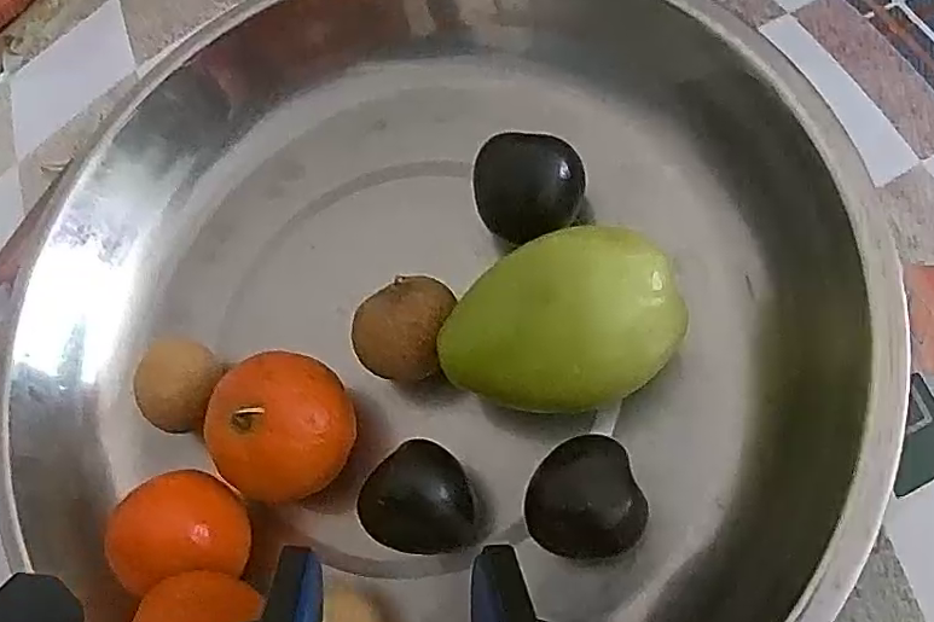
Query: If a gripper carried one of them right in front of its camera, which would leave more of the scene visible, the green fruit at column 576, row 319 or the brown round fruit at column 395, row 325?
Result: the brown round fruit
Query: If one arm comes in from the left edge of the photo and another from the right, which arm is farther from the steel bowl at column 288, row 161, right or left?
Result: right
Query: In the camera image, which one lacks the other on its right side: the green fruit at column 576, row 319 or the brown round fruit at column 395, row 325?
Result: the green fruit
Query: Would the green fruit at column 576, row 319 have to move rightward in the image to sit directly above or below the brown round fruit at column 395, row 325?
Result: no
Query: Would it be a mistake to say the brown round fruit at column 395, row 325 is bigger than the green fruit at column 576, row 319?
Result: yes
